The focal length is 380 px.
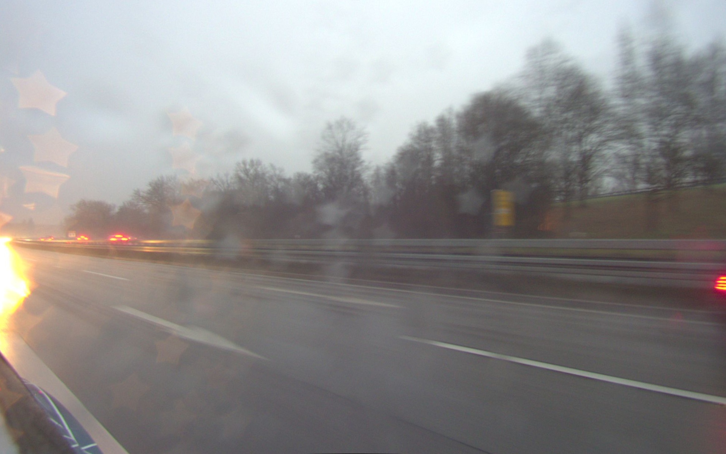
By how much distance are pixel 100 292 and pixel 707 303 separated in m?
12.4

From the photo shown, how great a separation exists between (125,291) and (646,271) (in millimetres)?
11577

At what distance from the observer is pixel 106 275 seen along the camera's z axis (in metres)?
14.6

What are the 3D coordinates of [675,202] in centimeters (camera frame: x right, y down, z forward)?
(2694, -187, 3193)

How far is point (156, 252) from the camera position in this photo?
76.5 ft

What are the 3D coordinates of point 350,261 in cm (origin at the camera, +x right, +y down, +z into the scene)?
(-23, 115, 1235)

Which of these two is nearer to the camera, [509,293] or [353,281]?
[509,293]

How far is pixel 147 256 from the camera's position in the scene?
79.1 feet

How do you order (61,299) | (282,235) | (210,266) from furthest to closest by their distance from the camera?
(282,235)
(210,266)
(61,299)

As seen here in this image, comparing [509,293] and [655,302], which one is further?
[509,293]

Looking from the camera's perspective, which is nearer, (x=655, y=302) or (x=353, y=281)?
(x=655, y=302)

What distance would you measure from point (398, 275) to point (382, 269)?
186 cm

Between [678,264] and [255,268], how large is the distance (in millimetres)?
13303

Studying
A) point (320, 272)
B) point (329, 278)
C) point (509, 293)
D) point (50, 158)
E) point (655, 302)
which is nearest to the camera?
point (50, 158)

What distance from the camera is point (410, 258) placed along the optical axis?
10.9 metres

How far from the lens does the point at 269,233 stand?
52649mm

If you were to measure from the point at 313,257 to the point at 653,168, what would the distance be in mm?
26591

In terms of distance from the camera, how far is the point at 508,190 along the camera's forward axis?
2660 centimetres

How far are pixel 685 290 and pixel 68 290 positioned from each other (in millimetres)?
13641

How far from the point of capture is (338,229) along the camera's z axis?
4719cm

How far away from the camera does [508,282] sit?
895 cm

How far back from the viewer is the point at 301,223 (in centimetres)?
4991

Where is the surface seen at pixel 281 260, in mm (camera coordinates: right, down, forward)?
(-3501, 1574, 17317)
